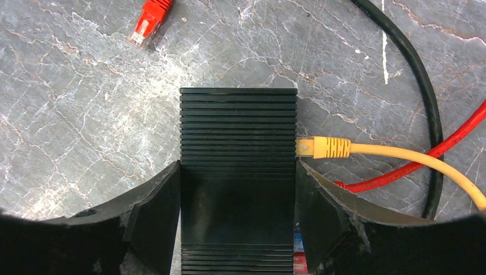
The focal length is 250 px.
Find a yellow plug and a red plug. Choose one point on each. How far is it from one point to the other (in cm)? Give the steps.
Yellow plug: pixel (324, 146), depth ≈ 14.6 cm
Red plug: pixel (148, 23), depth ≈ 15.6 cm
Offset across the image ≈ 13.3 cm
Depth offset = 15.6 - 14.6 = 1.0 cm
Total distance = sqrt(offset across the image^2 + depth offset^2) = sqrt(13.3^2 + 1.0^2) = 13.3 cm
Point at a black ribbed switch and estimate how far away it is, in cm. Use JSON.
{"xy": [238, 120], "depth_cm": 13.8}
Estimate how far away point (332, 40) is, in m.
0.159
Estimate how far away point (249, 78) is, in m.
0.164
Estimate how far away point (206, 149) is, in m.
0.140
